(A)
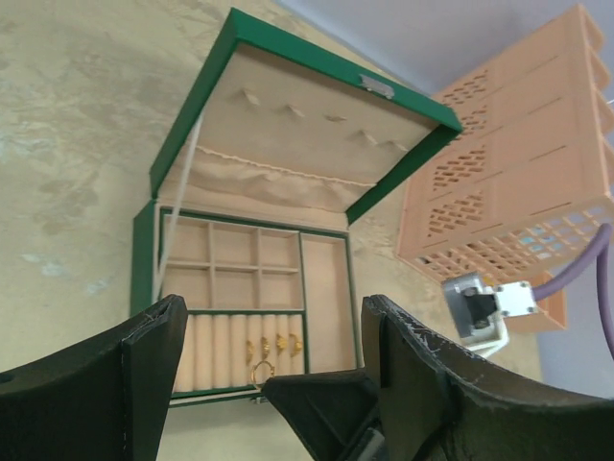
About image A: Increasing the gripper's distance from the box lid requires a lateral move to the left.
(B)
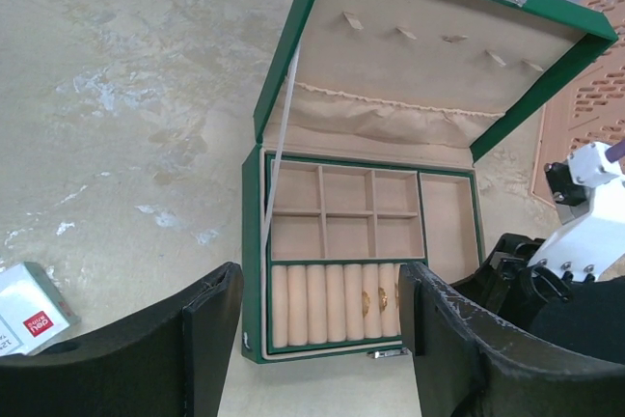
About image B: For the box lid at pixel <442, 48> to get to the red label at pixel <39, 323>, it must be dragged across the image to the left.
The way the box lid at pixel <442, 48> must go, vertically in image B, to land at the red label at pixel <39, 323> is down.
